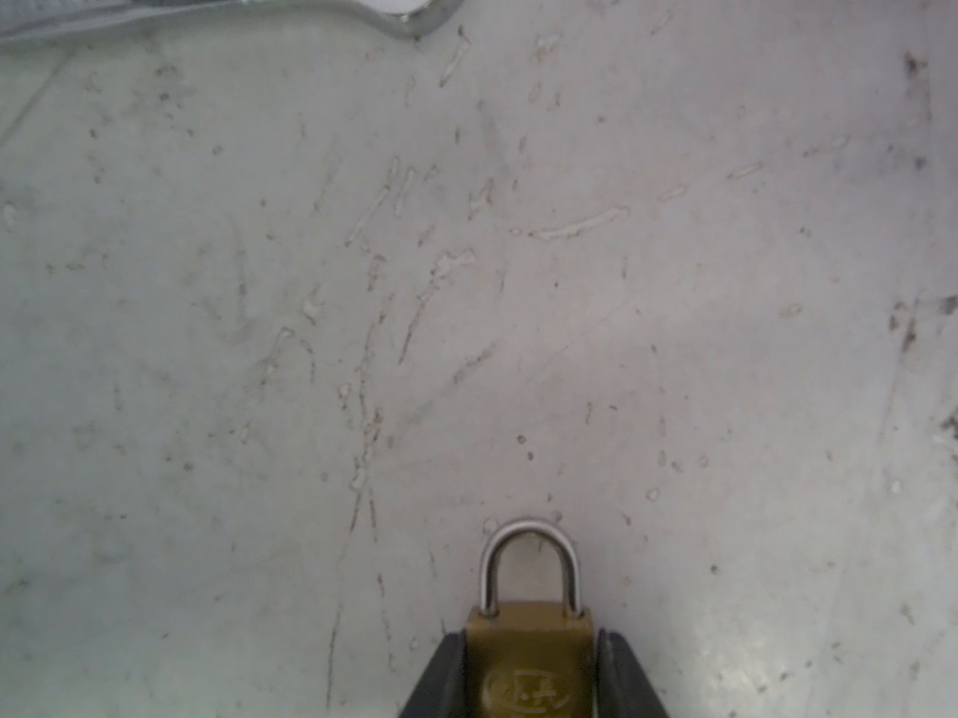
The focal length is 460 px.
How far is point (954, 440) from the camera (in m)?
0.092
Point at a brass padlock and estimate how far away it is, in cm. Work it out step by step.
Position in the image: (528, 638)
Opposite edges: (466, 638), (592, 638)
Apparent size = 592 − 466 = 126 px
True size ≈ 2.4 cm
Depth = focal length × true size / apparent size = 460 × 2.4 / 126 = 8.8 cm
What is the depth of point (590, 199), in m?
0.094
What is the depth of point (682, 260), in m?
0.094
